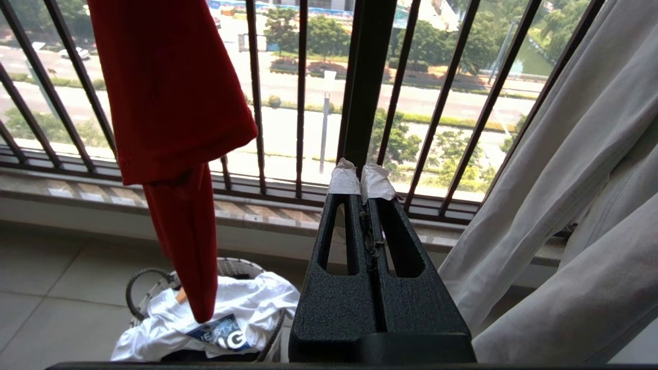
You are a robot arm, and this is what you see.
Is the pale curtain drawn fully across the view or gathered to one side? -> The curtain is gathered to the right side.
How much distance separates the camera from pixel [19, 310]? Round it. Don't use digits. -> Ninety-nine centimetres
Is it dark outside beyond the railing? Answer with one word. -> No
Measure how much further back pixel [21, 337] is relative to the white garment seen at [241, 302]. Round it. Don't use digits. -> Seventeen centimetres
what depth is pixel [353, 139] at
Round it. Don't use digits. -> Eighty-nine centimetres
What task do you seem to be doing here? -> Handling laundry on a balcony
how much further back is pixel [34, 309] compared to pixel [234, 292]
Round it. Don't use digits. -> Eighteen centimetres
